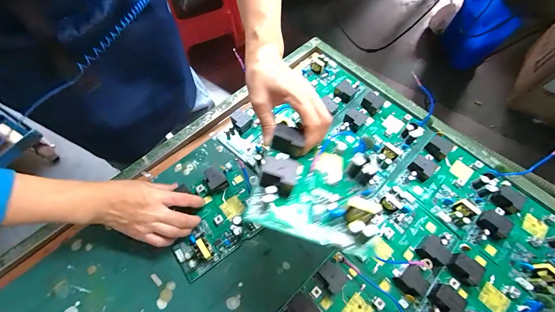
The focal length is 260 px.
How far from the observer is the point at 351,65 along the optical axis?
498 millimetres

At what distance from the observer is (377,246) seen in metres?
0.358

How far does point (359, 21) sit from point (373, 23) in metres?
0.100

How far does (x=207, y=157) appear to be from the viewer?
1.362ft

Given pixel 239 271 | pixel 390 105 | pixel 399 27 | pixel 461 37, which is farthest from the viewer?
pixel 399 27

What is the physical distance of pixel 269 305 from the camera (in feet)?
1.049

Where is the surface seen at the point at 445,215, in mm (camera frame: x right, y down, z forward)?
(236, 84, 365)

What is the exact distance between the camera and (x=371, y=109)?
1.463ft

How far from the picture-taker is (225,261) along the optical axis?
344mm

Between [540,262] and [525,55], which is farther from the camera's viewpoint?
[525,55]

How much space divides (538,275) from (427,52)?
1.075m

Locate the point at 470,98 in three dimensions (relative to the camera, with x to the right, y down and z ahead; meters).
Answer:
(0.801, -0.240, 1.080)

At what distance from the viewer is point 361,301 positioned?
321 mm

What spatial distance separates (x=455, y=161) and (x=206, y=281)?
1.358 ft

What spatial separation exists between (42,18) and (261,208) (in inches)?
13.20

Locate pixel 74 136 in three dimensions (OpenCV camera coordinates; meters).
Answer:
(-0.375, -0.037, 0.481)

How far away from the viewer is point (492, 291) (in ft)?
1.088

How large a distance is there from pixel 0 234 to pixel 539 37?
1.919 meters

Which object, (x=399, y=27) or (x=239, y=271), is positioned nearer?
(x=239, y=271)

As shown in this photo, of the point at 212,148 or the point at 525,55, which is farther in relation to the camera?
the point at 525,55

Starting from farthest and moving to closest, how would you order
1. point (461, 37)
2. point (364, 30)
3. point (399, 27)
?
point (364, 30)
point (399, 27)
point (461, 37)

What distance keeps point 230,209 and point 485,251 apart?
35.3 cm

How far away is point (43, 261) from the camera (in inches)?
13.24
